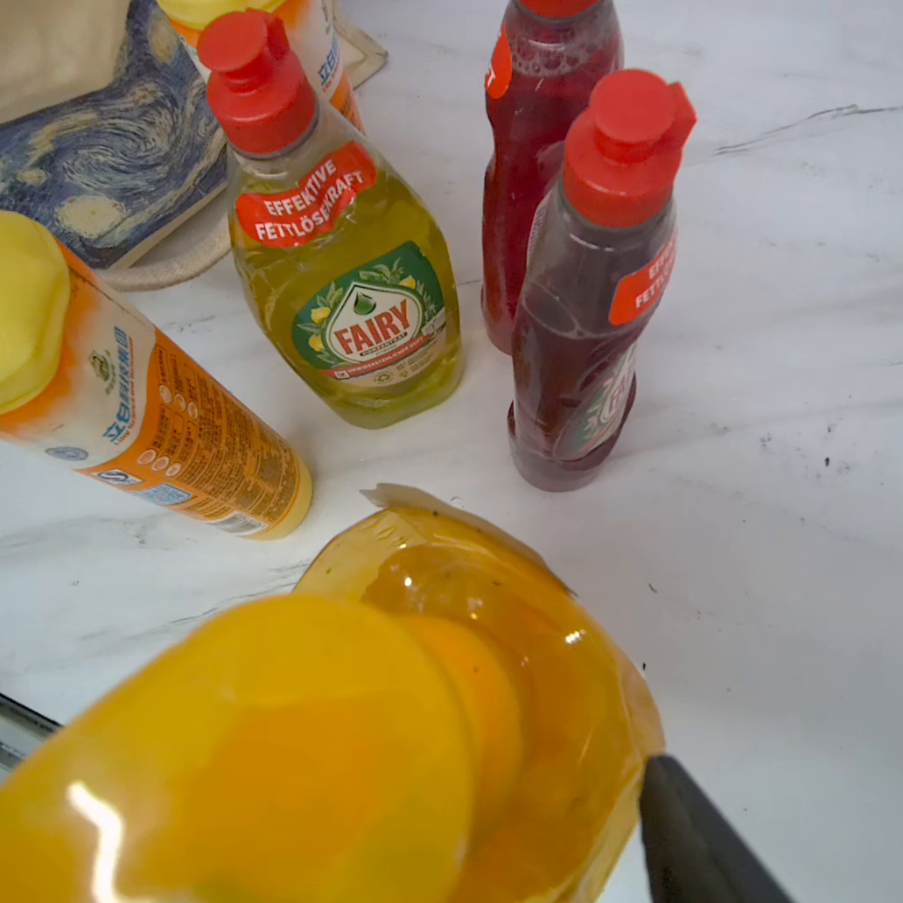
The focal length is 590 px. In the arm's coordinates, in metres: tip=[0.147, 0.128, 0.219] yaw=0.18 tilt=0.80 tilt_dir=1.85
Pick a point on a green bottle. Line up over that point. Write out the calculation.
Green bottle: pixel (353, 292)
Where the gripper would land: (520, 718)
Error right in the image ≈ -0.061 m
Error up in the image ≈ 0.157 m
Image right, in the arm's axes = (cos(yaw), sin(yaw)) = (cos(0.18), sin(0.18)) = (0.984, 0.179)
Image up, in the arm's axes = (-sin(yaw), cos(yaw)) = (-0.179, 0.984)
Move = error right · image right + error up · image up = -0.061 · (0.984, 0.179) + 0.157 · (-0.179, 0.984) = (-0.088, 0.144) m
Goal = tip + move = (0.147, 0.128) + (-0.088, 0.144) = (0.059, 0.272) m
Distance to move = √((-0.088)² + 0.144²) = 0.169 m
Lined up before moving (within 0.02 m)? 0.169 ≥ 0.02, so no
